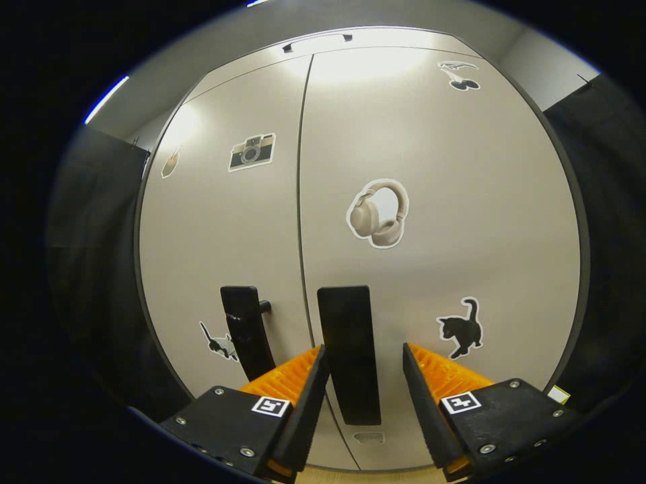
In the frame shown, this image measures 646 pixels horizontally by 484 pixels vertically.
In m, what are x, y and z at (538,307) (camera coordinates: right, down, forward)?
(0.177, 0.064, 0.104)

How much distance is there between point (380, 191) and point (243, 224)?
114mm

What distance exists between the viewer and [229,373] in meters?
0.17

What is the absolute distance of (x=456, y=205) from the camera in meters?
0.13

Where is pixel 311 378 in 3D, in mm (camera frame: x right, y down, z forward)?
(-11, 85, 98)

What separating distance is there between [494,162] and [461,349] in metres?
0.18

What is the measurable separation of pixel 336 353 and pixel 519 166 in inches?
8.80

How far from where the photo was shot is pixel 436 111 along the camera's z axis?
0.14m

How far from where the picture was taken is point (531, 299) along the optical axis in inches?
4.24

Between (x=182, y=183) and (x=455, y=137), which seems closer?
(x=455, y=137)

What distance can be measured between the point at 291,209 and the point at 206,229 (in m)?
0.09

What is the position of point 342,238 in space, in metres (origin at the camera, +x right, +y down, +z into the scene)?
(0.014, -0.002, 0.154)

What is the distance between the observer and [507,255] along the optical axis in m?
0.12

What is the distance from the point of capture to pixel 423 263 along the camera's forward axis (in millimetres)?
138

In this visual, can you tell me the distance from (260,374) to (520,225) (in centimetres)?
23.5

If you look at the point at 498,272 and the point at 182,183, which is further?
the point at 182,183

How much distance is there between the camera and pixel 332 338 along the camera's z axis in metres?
0.12

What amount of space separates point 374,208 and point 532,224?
136mm

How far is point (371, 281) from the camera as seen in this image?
5.76 inches

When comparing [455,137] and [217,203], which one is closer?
[455,137]

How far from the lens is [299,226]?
163mm
